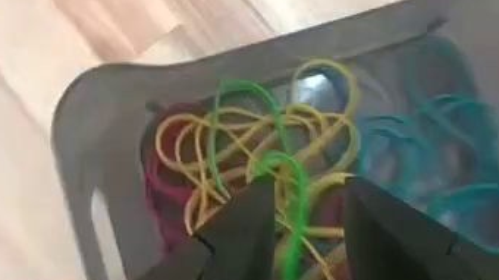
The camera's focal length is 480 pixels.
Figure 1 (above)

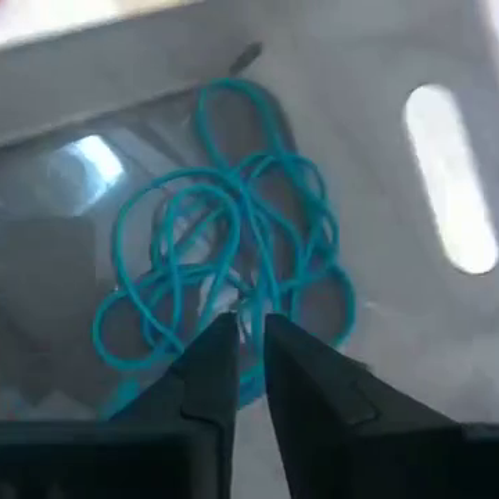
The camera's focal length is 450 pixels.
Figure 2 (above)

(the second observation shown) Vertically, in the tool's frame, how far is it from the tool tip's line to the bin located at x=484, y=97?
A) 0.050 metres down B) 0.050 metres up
B
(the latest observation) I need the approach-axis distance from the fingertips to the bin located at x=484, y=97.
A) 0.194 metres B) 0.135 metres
B
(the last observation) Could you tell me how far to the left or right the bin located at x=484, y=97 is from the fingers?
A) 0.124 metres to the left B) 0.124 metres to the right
B
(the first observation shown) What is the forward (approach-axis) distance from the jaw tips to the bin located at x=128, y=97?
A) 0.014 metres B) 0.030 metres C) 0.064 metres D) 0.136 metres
D
